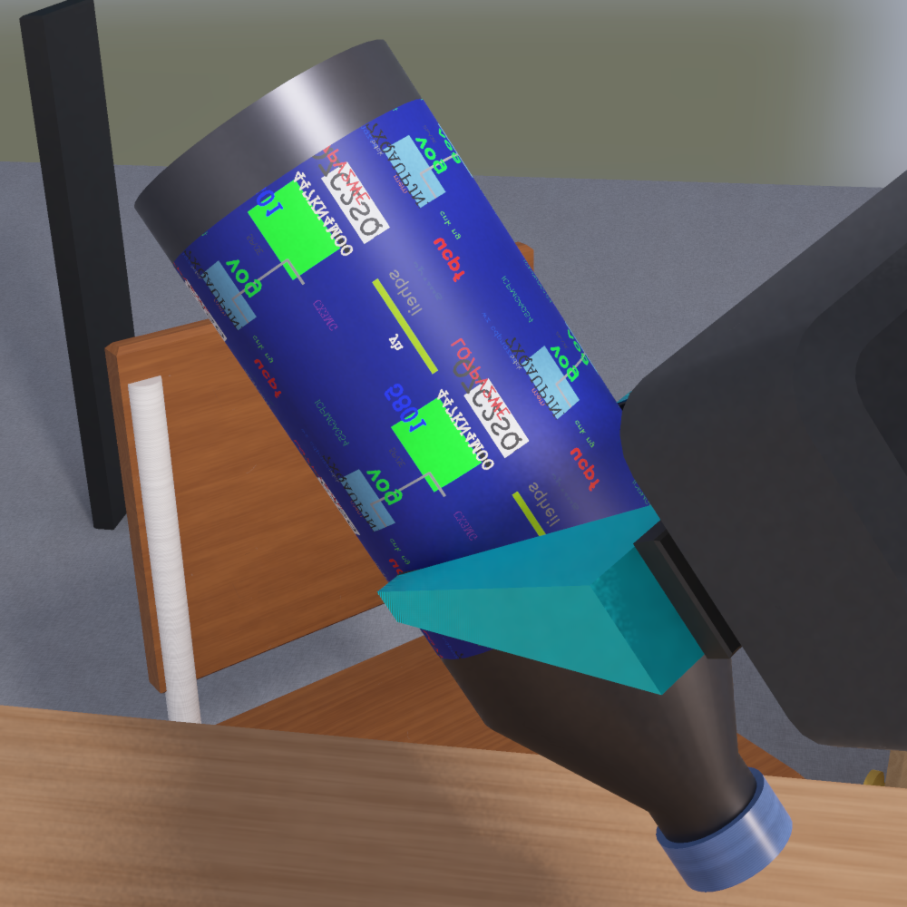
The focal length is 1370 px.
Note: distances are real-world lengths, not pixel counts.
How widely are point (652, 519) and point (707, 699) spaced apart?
0.121 meters

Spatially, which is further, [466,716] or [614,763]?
[466,716]

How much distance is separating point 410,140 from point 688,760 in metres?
0.150

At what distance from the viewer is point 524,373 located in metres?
0.287

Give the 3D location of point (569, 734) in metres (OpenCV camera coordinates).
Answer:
(0.025, 0.061, 0.299)

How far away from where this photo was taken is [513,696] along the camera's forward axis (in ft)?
0.978

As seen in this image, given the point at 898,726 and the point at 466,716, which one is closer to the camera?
the point at 898,726

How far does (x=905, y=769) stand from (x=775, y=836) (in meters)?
1.048

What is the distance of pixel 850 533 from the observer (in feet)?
0.495

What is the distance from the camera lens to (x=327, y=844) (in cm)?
44.7

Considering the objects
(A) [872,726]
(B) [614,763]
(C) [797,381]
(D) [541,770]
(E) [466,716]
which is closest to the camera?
(C) [797,381]

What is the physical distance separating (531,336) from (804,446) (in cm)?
14.6

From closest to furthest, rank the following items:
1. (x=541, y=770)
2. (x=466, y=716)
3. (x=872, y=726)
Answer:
(x=872, y=726)
(x=541, y=770)
(x=466, y=716)

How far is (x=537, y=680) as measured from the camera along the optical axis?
0.963 feet

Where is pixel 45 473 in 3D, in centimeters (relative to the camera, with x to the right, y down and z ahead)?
(-82.1, 3.9, 275.0)

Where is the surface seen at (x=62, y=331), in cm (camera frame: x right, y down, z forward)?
(-99.2, -30.9, 346.4)

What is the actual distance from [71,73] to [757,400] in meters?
2.272

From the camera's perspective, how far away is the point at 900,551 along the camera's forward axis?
0.487 feet

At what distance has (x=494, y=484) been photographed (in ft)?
0.931

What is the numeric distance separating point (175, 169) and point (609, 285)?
11.512 ft

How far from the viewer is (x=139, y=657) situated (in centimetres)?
216.5

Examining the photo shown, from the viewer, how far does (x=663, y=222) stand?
425.1cm
